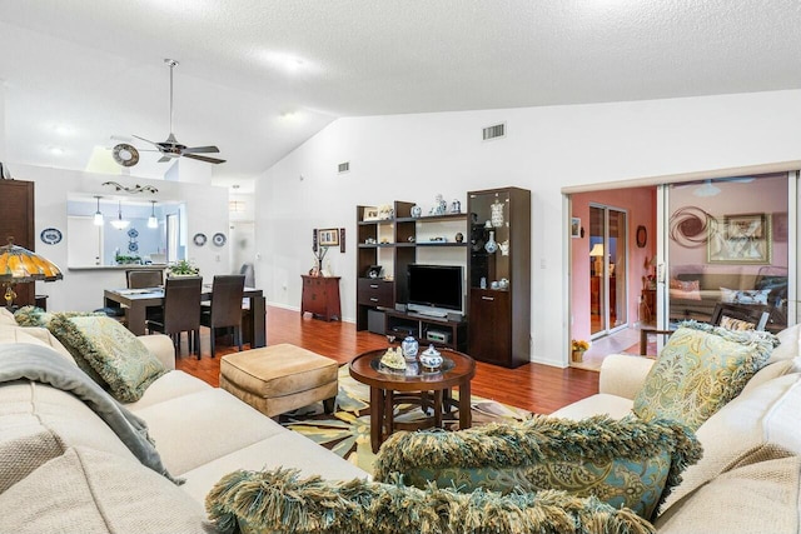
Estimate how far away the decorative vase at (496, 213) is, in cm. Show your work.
Endpoints: (497, 199), (497, 227)
Physical span ≈ 32.0 cm
Span in the image = 227 - 199 = 28 px
Focal length ≈ 420 px
Distance = focal length * physical span / span in the image = 420 * 32.0 / 28 = 480.0 cm
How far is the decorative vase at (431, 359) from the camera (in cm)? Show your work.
Endpoints: (423, 350), (439, 368)
Physical span ≈ 15.9 cm
Span in the image = sqrt((439 - 423)^2 + (368 - 350)^2) = 24 px
Distance = focal length * physical span / span in the image = 420 * 15.9 / 24 = 278.2 cm
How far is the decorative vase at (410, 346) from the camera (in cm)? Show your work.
Endpoints: (410, 335), (410, 361)
Physical span ≈ 18.0 cm
Span in the image = 361 - 335 = 26 px
Distance = focal length * physical span / span in the image = 420 * 18.0 / 26 = 290.8 cm
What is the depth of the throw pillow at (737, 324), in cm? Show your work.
Endpoints: (720, 320), (755, 330)
Physical span ≈ 26.0 cm
Span in the image = sqrt((755 - 720)^2 + (330 - 320)^2) = 36 px
Distance = focal length * physical span / span in the image = 420 * 26.0 / 36 = 303.3 cm
